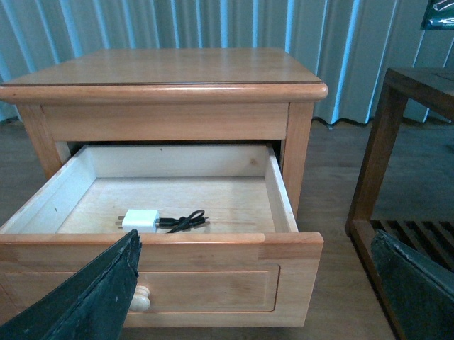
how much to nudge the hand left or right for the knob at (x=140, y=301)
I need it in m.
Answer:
0.096 to the left
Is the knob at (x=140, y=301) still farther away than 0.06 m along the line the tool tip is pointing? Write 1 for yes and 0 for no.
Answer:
1
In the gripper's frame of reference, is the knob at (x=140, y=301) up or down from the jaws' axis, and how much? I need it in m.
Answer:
0.182 down
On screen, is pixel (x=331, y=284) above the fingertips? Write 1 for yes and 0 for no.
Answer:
0
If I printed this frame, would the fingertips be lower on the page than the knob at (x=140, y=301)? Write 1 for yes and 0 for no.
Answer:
0
